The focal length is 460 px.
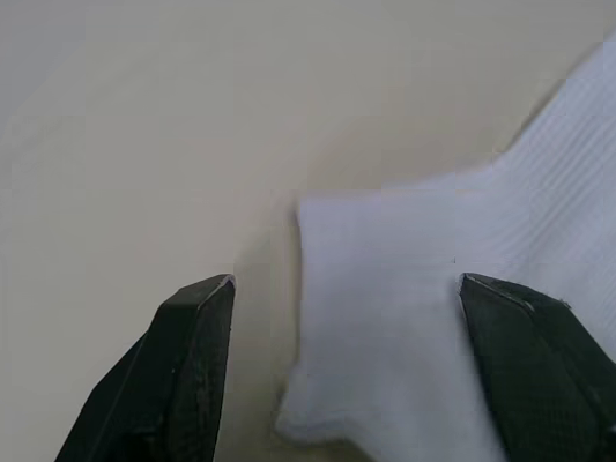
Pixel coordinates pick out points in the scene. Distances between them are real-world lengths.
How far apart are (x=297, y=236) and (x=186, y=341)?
0.060 metres

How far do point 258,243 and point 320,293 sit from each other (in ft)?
0.087

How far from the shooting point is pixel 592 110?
0.127 meters

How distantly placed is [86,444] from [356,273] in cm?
6.5

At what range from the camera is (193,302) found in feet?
0.249

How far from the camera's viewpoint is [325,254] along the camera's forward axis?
108mm

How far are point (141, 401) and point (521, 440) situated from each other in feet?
0.192

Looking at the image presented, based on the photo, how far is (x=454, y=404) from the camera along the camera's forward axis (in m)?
0.087

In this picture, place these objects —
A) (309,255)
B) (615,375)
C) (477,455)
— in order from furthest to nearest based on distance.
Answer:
(309,255) → (477,455) → (615,375)

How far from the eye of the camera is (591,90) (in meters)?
0.131

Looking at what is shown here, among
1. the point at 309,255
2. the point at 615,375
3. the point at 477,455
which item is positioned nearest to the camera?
the point at 615,375

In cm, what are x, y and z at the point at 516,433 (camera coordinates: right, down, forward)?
(3.4, 3.3, 7.3)

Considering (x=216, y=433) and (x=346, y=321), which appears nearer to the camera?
(x=216, y=433)

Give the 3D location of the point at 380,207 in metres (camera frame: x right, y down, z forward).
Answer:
(0.017, -0.006, 0.111)

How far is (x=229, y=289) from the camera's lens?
90 millimetres

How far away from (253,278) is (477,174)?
64 millimetres

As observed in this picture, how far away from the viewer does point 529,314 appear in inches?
2.82

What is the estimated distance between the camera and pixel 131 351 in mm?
68

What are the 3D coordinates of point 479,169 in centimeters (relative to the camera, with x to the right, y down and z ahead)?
(4.6, -1.7, 12.5)

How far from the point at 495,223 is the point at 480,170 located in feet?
0.057

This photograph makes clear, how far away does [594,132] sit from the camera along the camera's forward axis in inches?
4.89

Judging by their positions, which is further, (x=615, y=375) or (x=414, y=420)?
(x=414, y=420)
